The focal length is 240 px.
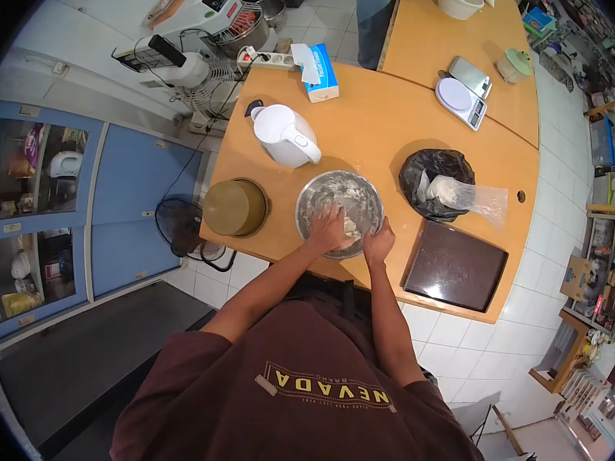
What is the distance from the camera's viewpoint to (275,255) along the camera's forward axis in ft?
2.47

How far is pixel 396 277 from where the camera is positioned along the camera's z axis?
715 millimetres

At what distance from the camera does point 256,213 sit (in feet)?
2.47

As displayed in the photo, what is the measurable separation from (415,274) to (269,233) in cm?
49.2

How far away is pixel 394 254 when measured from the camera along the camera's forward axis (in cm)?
71.8

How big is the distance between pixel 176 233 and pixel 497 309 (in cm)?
162.7

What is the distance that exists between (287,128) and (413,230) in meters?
0.48

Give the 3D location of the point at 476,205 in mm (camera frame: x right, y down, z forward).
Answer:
(447, -70, 509)

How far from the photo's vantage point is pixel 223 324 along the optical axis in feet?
1.04

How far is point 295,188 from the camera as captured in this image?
2.467 ft

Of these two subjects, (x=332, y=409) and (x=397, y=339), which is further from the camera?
(x=397, y=339)

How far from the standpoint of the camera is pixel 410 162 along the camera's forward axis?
622 mm

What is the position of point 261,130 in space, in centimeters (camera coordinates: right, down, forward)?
(-11.1, -24.0, 52.6)

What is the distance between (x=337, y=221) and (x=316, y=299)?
209 mm

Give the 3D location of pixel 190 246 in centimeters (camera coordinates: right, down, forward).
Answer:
(-71.2, 9.3, 130.9)

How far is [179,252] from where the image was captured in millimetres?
1272

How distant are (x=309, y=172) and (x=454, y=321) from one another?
4.651 ft

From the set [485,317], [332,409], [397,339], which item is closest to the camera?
[332,409]

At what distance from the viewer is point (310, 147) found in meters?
0.55

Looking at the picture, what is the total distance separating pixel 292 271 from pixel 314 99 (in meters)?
0.53

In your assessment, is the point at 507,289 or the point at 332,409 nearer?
the point at 332,409

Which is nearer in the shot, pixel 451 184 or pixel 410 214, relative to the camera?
pixel 451 184

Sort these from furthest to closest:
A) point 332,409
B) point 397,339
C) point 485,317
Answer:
point 485,317
point 397,339
point 332,409
